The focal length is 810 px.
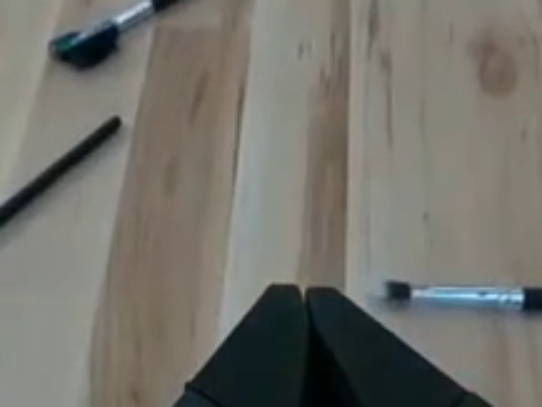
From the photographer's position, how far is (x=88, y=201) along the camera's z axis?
28.7 centimetres

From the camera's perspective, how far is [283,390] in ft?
0.244

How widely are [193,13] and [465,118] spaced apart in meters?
0.120

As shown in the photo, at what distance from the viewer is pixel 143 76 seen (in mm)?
320

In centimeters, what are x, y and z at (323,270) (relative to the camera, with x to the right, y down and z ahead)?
(1.7, 2.3, 27.7)

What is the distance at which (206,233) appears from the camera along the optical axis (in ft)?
0.928

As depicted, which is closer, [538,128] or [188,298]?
[188,298]

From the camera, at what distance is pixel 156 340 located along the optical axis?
0.854ft

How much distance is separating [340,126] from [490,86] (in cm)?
6.5

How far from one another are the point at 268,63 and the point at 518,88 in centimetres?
10.0

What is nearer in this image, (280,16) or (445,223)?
(445,223)

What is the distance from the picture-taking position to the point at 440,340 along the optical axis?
265 mm

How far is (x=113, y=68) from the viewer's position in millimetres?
322

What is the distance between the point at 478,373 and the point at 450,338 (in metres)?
0.014

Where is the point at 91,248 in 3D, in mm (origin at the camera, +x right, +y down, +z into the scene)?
(-62, 15, 277)

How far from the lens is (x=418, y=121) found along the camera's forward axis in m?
0.315

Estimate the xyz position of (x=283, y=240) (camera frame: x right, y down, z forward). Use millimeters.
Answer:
(4, 13, 283)

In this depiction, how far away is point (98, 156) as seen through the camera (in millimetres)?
298

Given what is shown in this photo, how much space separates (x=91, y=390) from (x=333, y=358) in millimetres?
182

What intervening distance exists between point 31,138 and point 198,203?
70 millimetres

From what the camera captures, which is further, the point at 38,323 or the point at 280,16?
the point at 280,16
